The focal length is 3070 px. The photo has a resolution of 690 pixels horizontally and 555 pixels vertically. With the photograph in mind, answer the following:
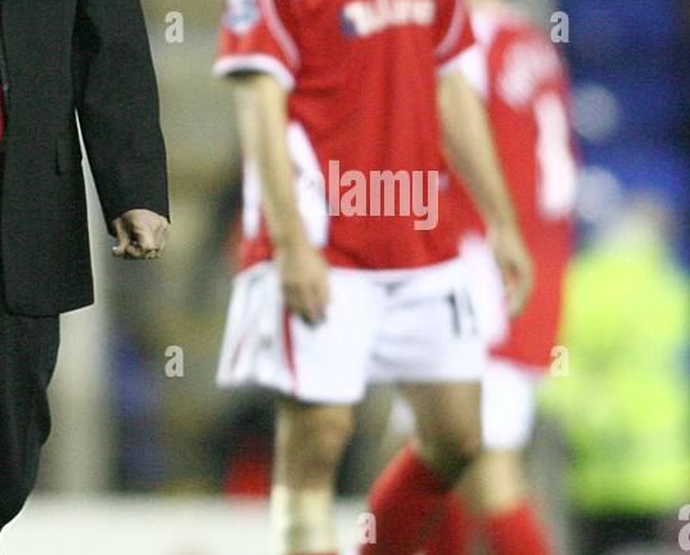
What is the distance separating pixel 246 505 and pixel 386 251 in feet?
15.1

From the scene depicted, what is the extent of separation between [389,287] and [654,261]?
5.56m

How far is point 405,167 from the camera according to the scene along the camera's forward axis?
7458mm

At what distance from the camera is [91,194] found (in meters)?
15.0

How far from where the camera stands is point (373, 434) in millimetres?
13817

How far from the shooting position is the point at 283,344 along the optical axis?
24.1ft

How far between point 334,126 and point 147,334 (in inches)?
287

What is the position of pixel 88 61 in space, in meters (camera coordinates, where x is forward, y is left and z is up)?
(5.86, 0.49, 0.41)

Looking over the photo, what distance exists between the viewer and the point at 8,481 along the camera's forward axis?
19.0 feet

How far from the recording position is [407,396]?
7.62 meters

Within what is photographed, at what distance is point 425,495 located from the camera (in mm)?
7702

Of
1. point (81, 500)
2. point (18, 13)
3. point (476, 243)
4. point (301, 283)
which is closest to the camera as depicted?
point (18, 13)

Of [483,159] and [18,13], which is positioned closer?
[18,13]

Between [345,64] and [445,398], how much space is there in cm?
85

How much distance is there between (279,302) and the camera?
7.33 m

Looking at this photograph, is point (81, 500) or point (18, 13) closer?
point (18, 13)

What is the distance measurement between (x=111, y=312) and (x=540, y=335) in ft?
17.7

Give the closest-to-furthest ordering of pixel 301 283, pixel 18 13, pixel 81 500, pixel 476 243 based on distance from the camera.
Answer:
pixel 18 13, pixel 301 283, pixel 476 243, pixel 81 500

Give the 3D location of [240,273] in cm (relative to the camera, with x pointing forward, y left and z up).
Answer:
(754, 26, 1)

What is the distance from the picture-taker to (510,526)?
28.5 ft

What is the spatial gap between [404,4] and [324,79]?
27 cm

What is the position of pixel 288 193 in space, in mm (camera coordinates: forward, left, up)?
(7211, 133, 197)

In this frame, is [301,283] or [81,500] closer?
[301,283]
